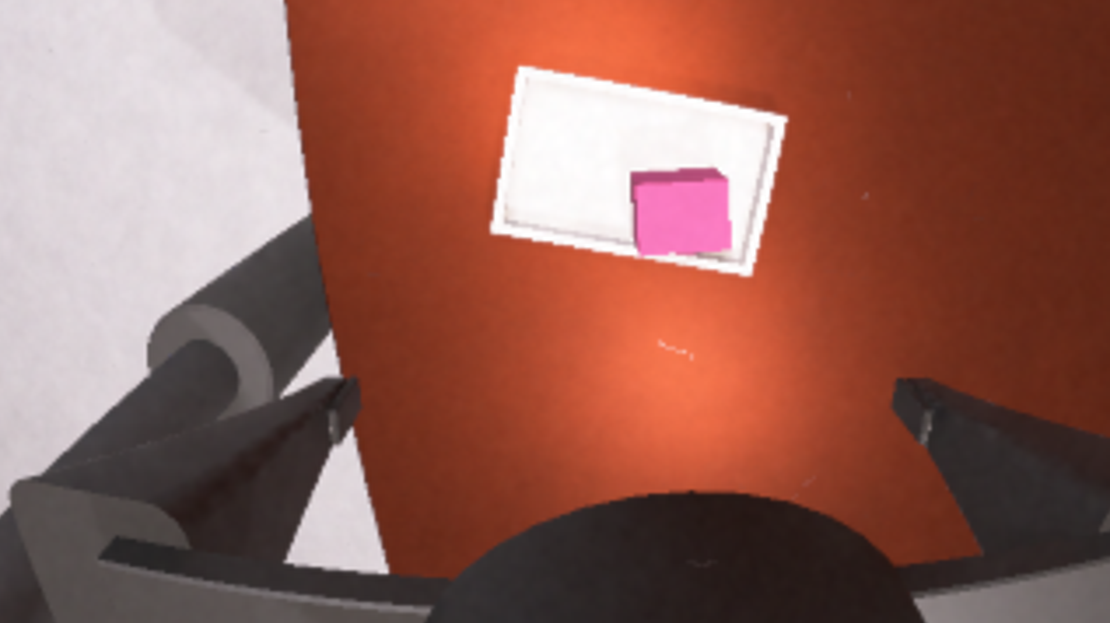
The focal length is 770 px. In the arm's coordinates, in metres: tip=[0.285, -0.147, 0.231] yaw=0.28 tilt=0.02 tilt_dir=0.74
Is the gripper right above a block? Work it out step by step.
Block: at (681, 211)
Where the gripper would land: (593, 167)
Offset right in the image: about 0.043 m
Offset up in the image: about -0.016 m
Image right, in the arm's axes = (cos(yaw), sin(yaw)) = (cos(0.28), sin(0.28)) = (0.961, 0.276)
Image up, in the arm's axes = (-sin(yaw), cos(yaw)) = (-0.276, 0.961)
Move = offset right * image right + offset up * image up = 0.043 * (0.961, 0.276) + (-0.016) * (-0.276, 0.961) = (0.046, -0.004) m
New position = tip + move = (0.285, -0.147) + (0.046, -0.004) = (0.331, -0.151) m
Distance to move = sqrt(0.046^2 + (-0.004)^2) = 0.046 m
Lined up (within 0.02 m)? 0.046 >= 0.02, so no
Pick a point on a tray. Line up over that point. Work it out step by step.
Tray: at (614, 138)
Where the gripper would land: (593, 167)
Offset right in the image: about 0.012 m
Offset up in the image: about 0.016 m
Image right, in the arm's axes = (cos(yaw), sin(yaw)) = (cos(0.28), sin(0.28)) = (0.961, 0.276)
Image up, in the arm's axes = (-sin(yaw), cos(yaw)) = (-0.276, 0.961)
Move = offset right * image right + offset up * image up = 0.012 * (0.961, 0.276) + 0.016 * (-0.276, 0.961) = (0.007, 0.019) m
New position = tip + move = (0.285, -0.147) + (0.007, 0.019) = (0.292, -0.128) m
Distance to move = sqrt(0.007^2 + 0.019^2) = 0.02025 m
Lined up to begin with (within 0.02 m)? 0.02025 >= 0.02, so no
